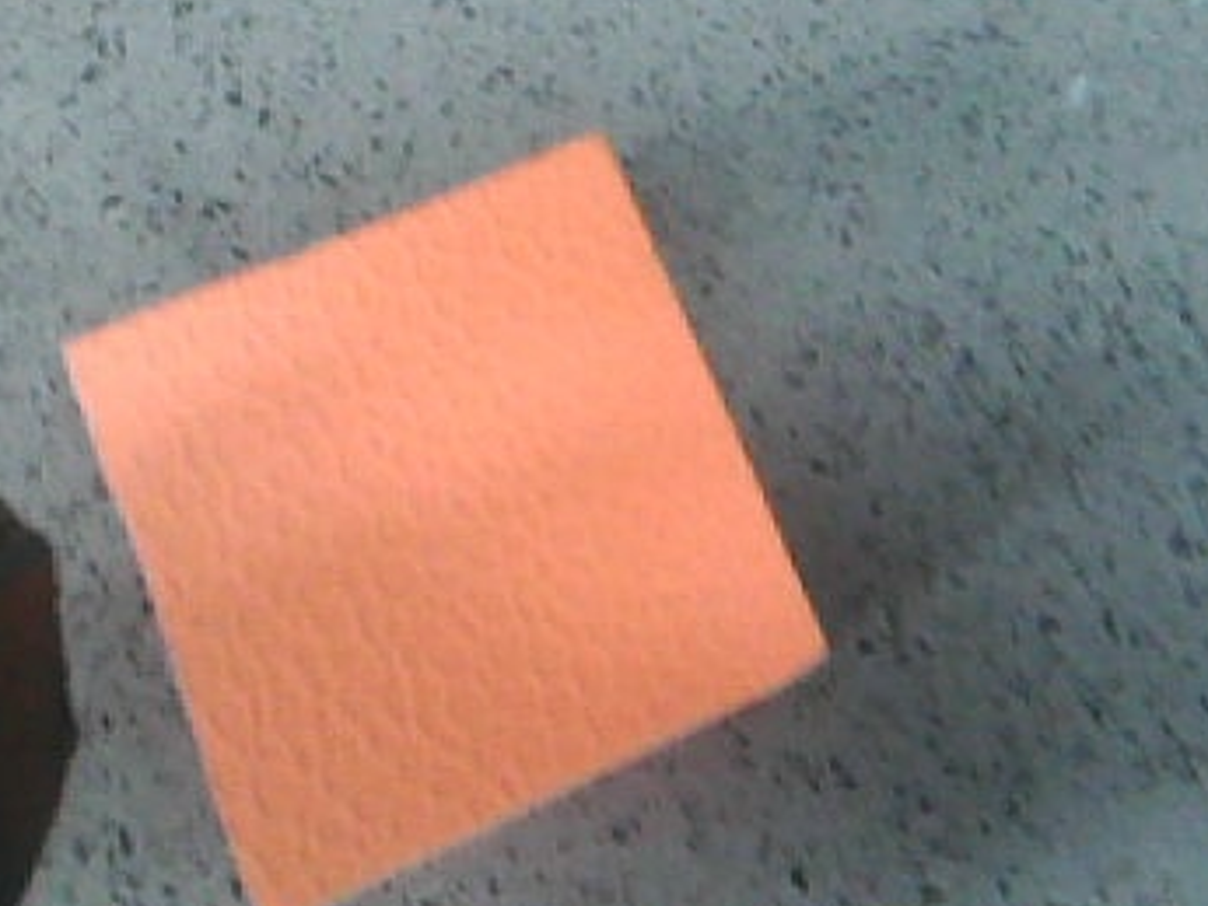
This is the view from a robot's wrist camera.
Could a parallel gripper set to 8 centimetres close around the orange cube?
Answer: Yes.
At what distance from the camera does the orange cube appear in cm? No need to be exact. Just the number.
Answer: 17
